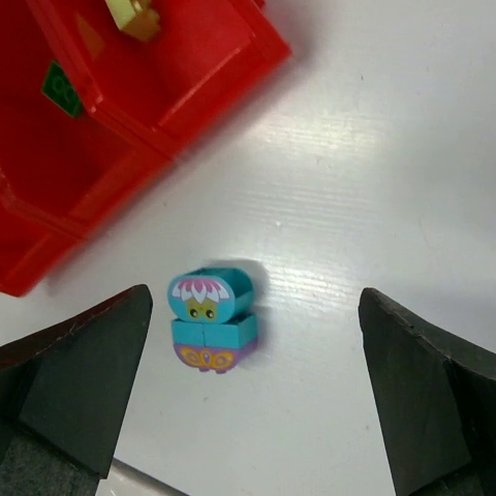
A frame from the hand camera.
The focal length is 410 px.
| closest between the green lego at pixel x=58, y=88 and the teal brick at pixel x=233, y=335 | The teal brick. |
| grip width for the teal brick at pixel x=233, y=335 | 2.0 cm. |
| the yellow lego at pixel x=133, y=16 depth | 30.3 cm. |
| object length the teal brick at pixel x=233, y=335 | 4.1 cm. |
